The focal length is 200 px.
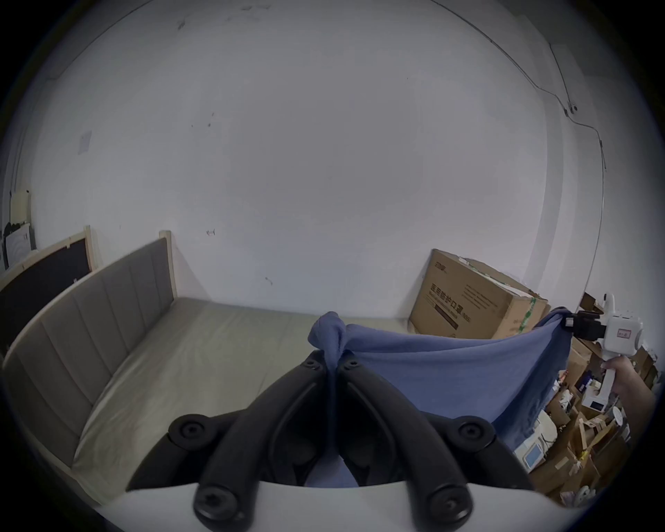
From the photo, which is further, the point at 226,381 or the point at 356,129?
the point at 356,129

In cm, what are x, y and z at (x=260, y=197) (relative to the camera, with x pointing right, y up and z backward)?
(-34.2, 32.9, -86.3)

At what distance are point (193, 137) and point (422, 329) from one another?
166.5 cm

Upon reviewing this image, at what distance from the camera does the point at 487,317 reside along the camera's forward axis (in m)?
0.658

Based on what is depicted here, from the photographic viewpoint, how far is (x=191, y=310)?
85.9 centimetres

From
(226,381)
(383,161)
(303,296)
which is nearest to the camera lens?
(226,381)

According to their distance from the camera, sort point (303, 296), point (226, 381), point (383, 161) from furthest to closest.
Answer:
point (303, 296) → point (383, 161) → point (226, 381)

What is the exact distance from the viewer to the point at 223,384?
0.542 metres

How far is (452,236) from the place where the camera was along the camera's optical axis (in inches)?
43.22

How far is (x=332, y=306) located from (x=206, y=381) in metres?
0.775

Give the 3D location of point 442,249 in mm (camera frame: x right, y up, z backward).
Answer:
(696, 110, -1123)

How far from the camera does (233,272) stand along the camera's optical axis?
967 millimetres

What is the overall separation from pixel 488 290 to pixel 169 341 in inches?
55.32

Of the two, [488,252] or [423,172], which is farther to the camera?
[488,252]

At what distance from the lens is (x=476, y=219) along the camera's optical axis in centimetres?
108.2

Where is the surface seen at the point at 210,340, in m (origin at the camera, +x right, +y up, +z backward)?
(-0.536, -0.325, -0.716)

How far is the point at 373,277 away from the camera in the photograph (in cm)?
111.2

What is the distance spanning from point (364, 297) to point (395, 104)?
1118mm

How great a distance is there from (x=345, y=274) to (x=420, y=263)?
478 millimetres

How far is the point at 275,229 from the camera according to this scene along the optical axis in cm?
93.0

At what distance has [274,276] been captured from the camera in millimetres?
1014

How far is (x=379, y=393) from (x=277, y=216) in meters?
0.940

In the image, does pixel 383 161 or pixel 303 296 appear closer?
pixel 383 161
